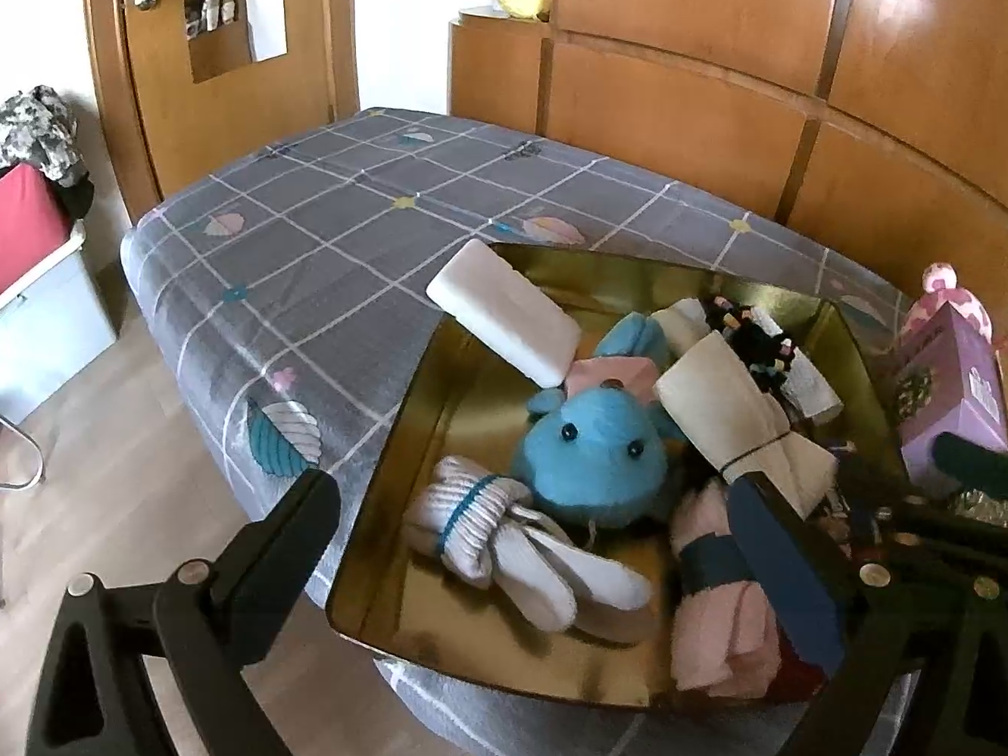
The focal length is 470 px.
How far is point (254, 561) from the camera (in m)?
0.067
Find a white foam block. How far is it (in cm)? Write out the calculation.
Position in the image: (508, 307)
Edges: (446, 263), (571, 364)
Apparent span = √((571 - 446)² + (364 - 263)²) = 161 px
Physical span ≈ 9.5 cm
Depth = focal length · physical span / apparent span = 470 · 9.5 / 161 = 27.7 cm
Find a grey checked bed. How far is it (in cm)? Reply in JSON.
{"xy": [310, 202], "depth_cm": 47.8}
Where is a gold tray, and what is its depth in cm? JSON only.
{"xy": [460, 413], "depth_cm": 28.0}
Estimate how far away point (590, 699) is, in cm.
16.1
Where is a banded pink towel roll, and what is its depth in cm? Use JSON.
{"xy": [718, 603], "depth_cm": 15.9}
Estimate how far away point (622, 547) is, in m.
0.220
